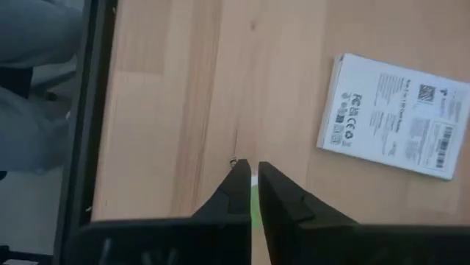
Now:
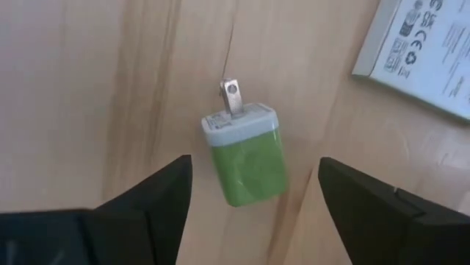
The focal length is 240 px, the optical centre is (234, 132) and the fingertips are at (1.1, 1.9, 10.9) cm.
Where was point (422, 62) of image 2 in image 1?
[358, 136]
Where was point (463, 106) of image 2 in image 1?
[402, 161]
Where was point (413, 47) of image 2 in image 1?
[348, 128]
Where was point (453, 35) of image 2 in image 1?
[376, 118]
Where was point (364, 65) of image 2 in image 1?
[320, 142]
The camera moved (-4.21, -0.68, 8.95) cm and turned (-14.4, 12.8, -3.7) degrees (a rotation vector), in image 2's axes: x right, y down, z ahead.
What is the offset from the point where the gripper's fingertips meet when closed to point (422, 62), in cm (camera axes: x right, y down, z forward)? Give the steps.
Same point in image 1: (358, 136)
Lens distortion: small
Without the rotation = (358, 136) rotated by (14.4, -12.8, 3.7) degrees = (299, 83)
Shift in x = 299 - 422 = -123 px
Pixels from centre = 299 - 234 = 65 px
Depth = (focal length · move right - pixels from centre · move ahead) / shift = (240 · (-4.21) - 65 · 8.95) / (-123) = (-1010.4 - 581.75) / (-123) = -1592.15 / (-123) = 12.9 cm
Right of the camera ≈ 10.3 cm
Down from the camera ≈ -3.8 cm
From the fingertips = (right, down, depth) - fingertips = (10.3, -3.8, 12.9) - (1.1, 1.9, 10.9) = (9.2, -5.7, 2.0) cm
Would the fingertips close on that exact spot? no
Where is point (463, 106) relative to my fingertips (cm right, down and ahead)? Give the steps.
Same point in image 1: (402, 161)
Lens distortion: small
Without the rotation = (402, 161) rotated by (14.4, -12.8, 3.7) degrees = (331, 108)
Shift in x = 331 - 463 = -132 px
Pixels from centre = 331 - 234 = 97 px
Depth = (focal length · move right - pixels from centre · move ahead) / shift = (240 · (-4.21) - 97 · 8.95) / (-132) = (-1010.4 - 868.15) / (-132) = -1878.55 / (-132) = 14.2 cm
Right of the camera ≈ 13.8 cm
Down from the camera ≈ -1.5 cm
From the fingertips = (right, down, depth) - fingertips = (13.8, -1.5, 14.2) - (1.1, 1.9, 10.9) = (12.7, -3.4, 3.3) cm
Would the fingertips close on that exact spot? no
